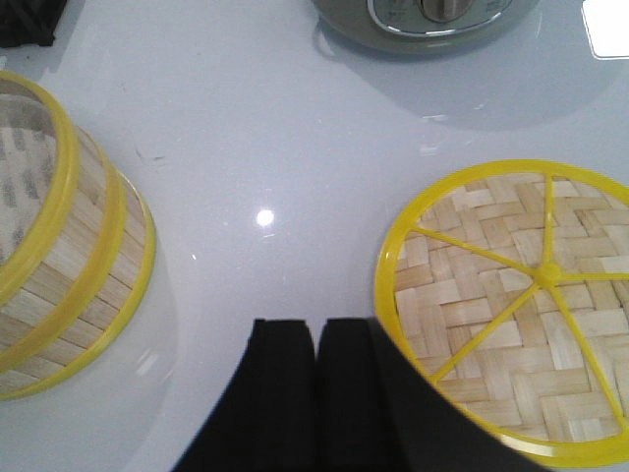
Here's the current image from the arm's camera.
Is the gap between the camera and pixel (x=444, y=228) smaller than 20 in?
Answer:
yes
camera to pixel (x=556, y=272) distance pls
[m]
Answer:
0.313 m
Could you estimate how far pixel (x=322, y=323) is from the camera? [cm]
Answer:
36.5 cm
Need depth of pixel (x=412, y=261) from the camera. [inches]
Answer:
14.0 in
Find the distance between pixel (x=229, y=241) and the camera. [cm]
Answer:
40.7 cm
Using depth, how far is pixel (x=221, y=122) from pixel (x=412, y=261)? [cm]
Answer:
23.4 cm
